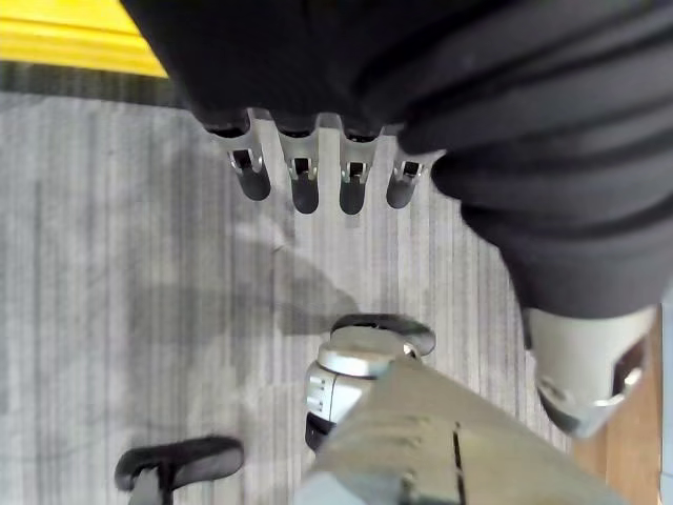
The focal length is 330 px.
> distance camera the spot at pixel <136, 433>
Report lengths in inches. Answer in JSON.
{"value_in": 21.6}
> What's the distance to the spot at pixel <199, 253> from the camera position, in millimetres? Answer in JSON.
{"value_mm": 566}
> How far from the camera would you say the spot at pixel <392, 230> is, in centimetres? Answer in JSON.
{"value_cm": 62.7}
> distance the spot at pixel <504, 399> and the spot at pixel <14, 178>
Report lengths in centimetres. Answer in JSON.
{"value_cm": 96.7}
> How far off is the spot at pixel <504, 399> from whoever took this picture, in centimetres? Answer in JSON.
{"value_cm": 69.3}
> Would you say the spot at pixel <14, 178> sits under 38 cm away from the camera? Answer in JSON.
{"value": false}
